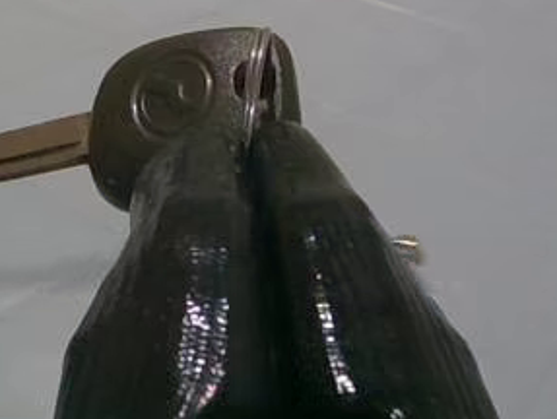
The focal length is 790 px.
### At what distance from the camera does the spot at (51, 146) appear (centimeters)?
14.1

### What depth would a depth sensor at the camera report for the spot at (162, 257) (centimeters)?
6.6

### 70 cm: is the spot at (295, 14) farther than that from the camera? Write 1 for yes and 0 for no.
0

